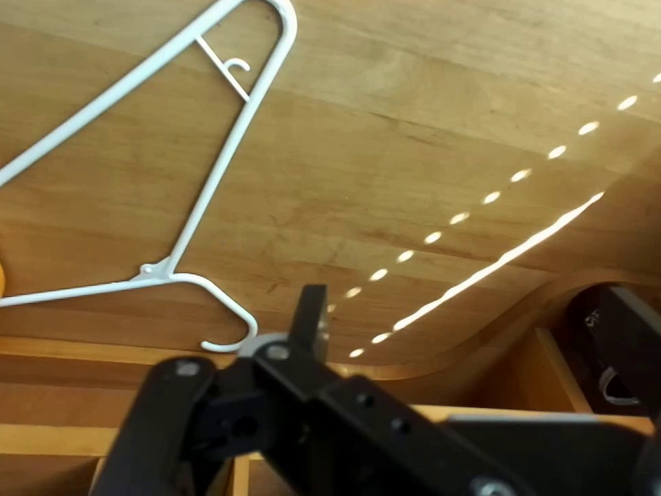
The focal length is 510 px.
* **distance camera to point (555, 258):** 456mm.
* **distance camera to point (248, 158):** 367mm.
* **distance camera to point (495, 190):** 403mm.
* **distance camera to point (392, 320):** 490mm.
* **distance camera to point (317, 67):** 330mm.
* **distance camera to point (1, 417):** 442mm.
